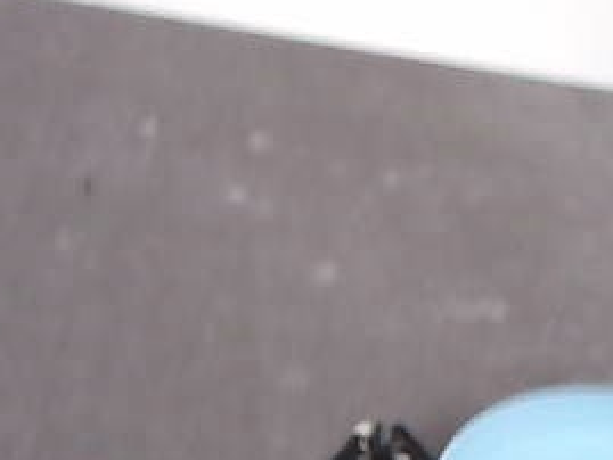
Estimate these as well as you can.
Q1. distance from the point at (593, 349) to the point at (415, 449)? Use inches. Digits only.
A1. 15.6

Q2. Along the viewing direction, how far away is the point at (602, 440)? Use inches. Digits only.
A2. 16.1

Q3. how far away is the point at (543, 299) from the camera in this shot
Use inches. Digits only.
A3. 20.7

